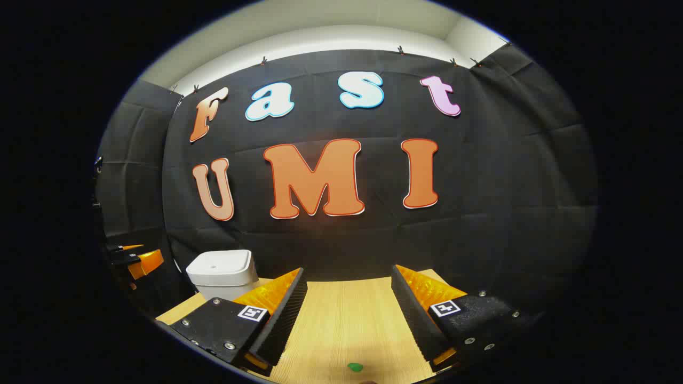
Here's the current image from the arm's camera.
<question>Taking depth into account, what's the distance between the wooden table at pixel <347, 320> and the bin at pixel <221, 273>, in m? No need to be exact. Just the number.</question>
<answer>0.43</answer>
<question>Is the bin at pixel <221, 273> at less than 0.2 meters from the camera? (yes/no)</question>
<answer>No</answer>
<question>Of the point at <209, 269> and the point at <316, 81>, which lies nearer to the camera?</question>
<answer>point at <209, 269></answer>
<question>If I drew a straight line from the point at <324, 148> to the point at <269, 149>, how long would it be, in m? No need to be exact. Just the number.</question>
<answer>0.22</answer>
